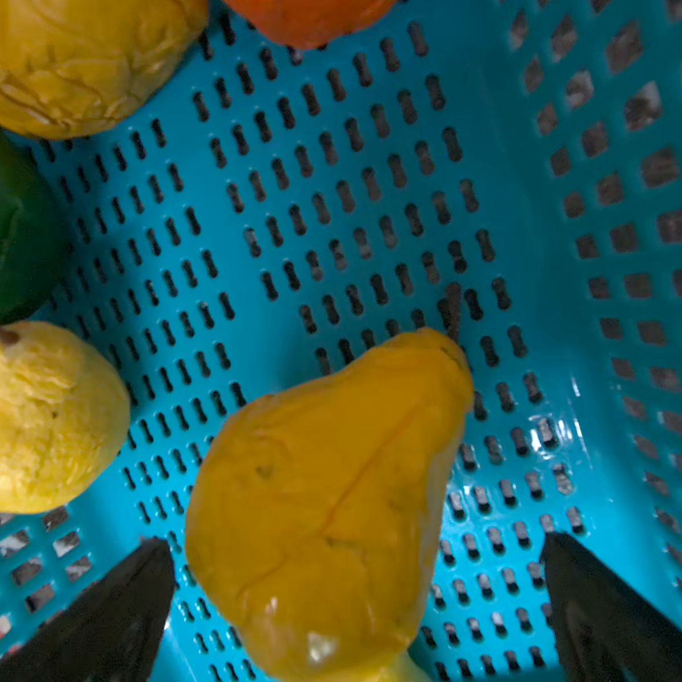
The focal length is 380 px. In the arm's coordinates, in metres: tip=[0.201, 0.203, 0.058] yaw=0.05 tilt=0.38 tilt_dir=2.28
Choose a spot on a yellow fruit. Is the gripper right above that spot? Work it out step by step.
Yellow fruit: pixel (13, 429)
Going straight down, the gripper lands at: (355, 555)
Offset right in the picture ≈ -0.096 m
Offset up in the picture ≈ 0.025 m
Picture right, in the arm's axes = (cos(yaw), sin(yaw)) = (cos(0.05), sin(0.05)) = (0.999, 0.050)
Picture up, in the arm's axes = (-sin(yaw), cos(yaw)) = (-0.050, 0.999)
Move = offset right × picture right + offset up × picture up = -0.096 × (0.999, 0.050) + 0.025 × (-0.050, 0.999) = (-0.097, 0.020) m
New position = tip + move = (0.201, 0.203) + (-0.097, 0.020) = (0.104, 0.223) m
Length of the move = √((-0.097)² + 0.020²) = 0.099 m
Lined up (within 0.02 m)? 0.099 ≥ 0.02, so no
